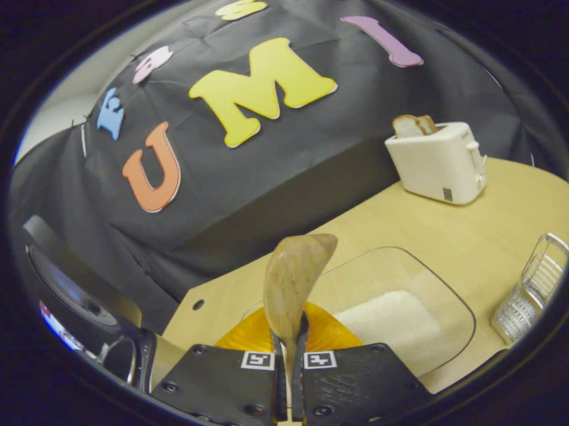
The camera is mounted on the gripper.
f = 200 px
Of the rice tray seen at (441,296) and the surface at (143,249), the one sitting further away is the surface at (143,249).
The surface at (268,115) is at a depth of 477 mm.
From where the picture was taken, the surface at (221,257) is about 691 mm away.
